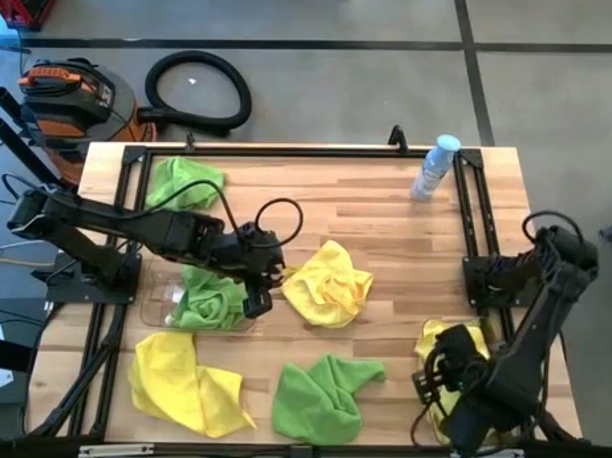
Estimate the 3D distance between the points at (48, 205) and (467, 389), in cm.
67.2
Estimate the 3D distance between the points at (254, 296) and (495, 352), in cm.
43.2
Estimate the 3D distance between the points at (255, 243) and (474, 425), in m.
0.41
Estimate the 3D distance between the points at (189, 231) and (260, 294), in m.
0.17
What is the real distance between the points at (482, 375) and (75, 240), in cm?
72.1
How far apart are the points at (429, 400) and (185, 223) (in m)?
0.51
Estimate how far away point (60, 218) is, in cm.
63.1
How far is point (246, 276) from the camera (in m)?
0.75
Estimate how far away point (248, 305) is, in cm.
73.3
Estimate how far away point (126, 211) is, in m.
0.65
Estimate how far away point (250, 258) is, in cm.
64.0
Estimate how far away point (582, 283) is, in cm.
58.8
